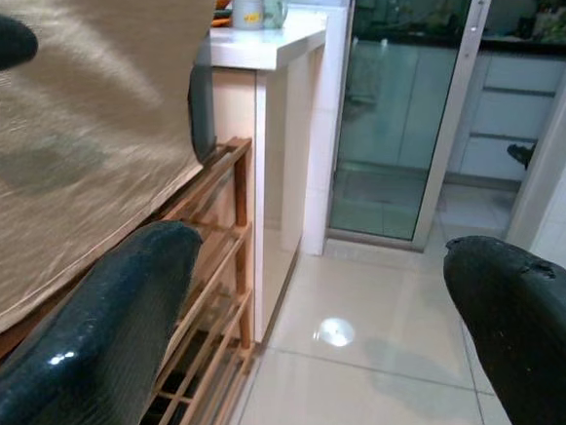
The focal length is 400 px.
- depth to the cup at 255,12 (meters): 0.872
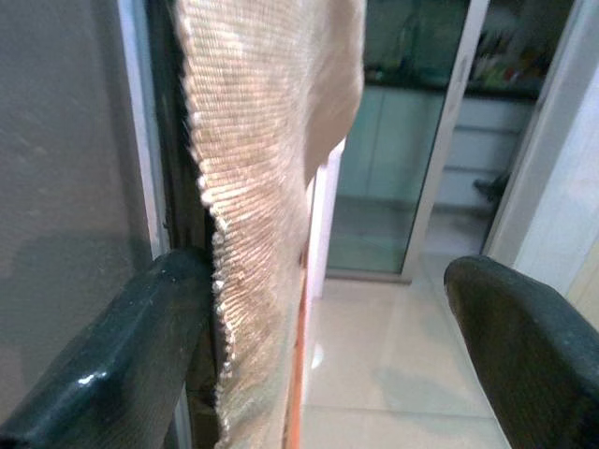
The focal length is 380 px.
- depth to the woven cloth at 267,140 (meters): 0.098
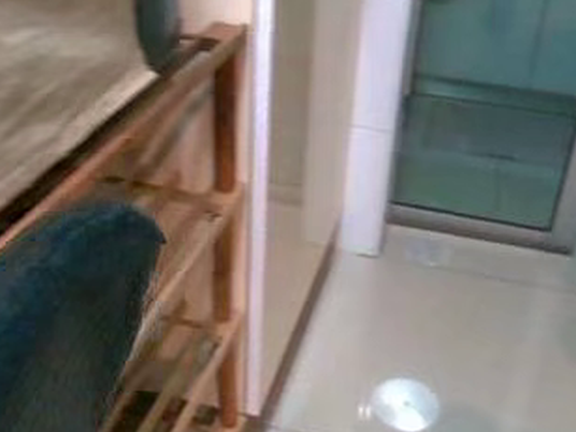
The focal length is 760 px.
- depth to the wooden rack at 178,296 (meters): 0.766
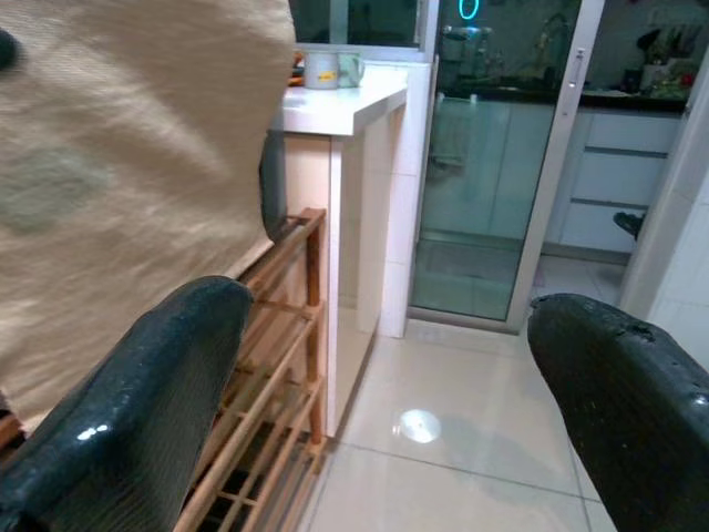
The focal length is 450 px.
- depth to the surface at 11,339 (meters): 0.264
